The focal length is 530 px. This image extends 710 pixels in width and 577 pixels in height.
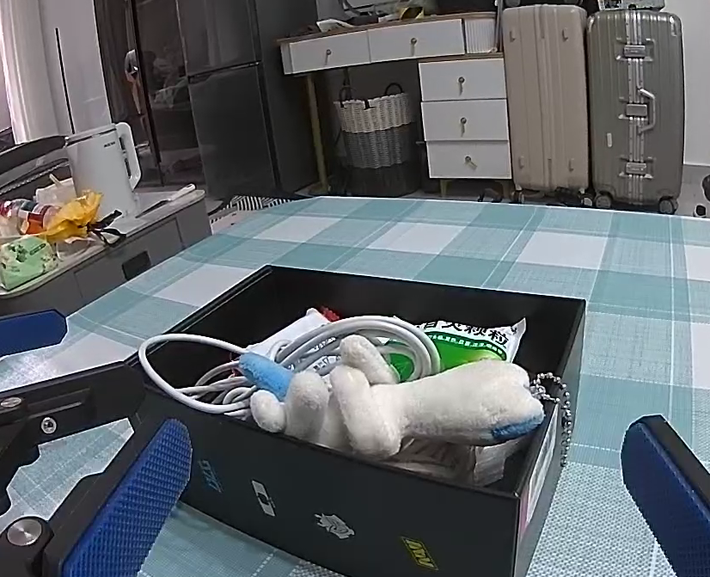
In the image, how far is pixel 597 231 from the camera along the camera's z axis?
46.6 cm

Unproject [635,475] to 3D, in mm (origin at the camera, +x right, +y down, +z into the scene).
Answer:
(58, 40, 94)

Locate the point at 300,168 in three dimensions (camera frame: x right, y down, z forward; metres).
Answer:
(-0.261, -0.558, 2.434)

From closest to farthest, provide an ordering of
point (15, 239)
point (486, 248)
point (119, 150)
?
1. point (486, 248)
2. point (15, 239)
3. point (119, 150)

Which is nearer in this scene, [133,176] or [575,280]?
[575,280]

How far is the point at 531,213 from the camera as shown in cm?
53.5

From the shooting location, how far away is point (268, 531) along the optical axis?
0.198 meters

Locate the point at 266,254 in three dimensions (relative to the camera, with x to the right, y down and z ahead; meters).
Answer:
(-0.089, -0.033, 0.524)

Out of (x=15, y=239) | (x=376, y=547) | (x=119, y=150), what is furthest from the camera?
(x=119, y=150)

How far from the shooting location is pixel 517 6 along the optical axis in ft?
5.236

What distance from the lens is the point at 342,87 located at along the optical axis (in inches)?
94.22

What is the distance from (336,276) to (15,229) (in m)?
1.013

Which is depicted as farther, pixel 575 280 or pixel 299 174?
pixel 299 174

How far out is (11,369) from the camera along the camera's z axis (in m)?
0.367

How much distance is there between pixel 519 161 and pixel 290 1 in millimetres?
1326

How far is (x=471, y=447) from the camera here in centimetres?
15.4

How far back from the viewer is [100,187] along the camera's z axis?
109.7 centimetres

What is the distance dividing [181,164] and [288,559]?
2.920 metres

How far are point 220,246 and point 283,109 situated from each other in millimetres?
1878

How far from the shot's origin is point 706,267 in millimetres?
367

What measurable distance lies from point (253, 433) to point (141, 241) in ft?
3.268

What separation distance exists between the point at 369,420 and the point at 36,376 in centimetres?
32.7

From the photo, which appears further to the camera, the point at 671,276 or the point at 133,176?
the point at 133,176
